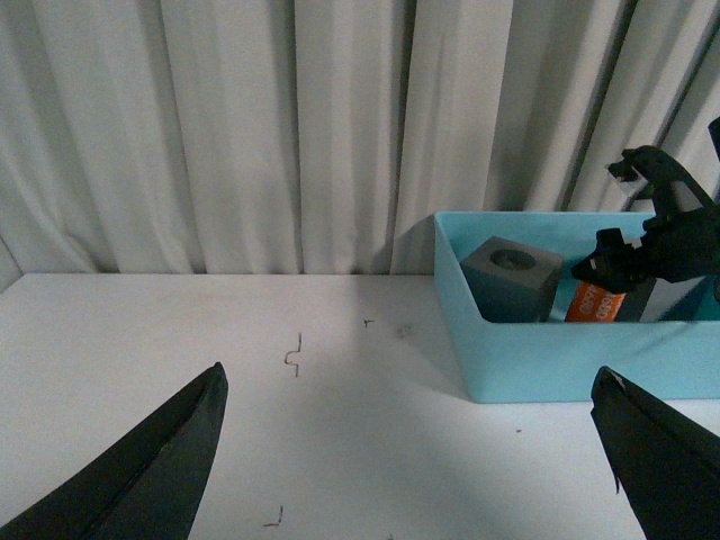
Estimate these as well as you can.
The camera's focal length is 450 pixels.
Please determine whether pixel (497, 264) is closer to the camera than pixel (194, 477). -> No.
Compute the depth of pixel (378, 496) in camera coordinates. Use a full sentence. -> Looking through the camera, pixel (378, 496) is about 35.6 cm away.
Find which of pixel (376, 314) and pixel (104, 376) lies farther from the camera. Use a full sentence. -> When pixel (376, 314) and pixel (104, 376) are compared by camera distance, the farther is pixel (376, 314).
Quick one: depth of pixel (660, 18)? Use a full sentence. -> The distance between the lens and pixel (660, 18) is 45.4 cm.
